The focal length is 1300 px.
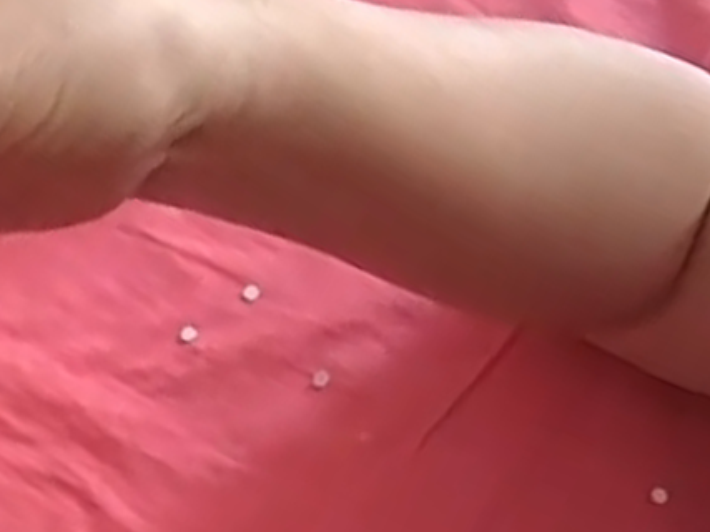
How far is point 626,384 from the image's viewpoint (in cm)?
40.9

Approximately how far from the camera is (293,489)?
0.406m

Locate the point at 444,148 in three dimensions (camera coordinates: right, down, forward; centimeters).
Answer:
(2.1, -2.7, 29.9)

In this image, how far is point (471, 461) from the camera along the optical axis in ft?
1.341

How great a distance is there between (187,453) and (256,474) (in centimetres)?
2.4

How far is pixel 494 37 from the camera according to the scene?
0.321 metres

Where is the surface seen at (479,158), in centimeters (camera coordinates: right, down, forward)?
(3.0, -2.6, 31.0)

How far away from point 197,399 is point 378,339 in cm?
6.1

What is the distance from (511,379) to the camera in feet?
1.364

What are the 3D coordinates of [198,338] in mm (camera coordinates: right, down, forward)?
(-51, 24, 432)

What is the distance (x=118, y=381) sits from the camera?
427mm

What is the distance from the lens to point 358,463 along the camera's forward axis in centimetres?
40.9

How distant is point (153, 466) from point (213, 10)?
0.687 feet

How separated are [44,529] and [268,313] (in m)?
0.097

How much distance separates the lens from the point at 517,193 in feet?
1.064

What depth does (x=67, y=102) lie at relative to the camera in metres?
0.204
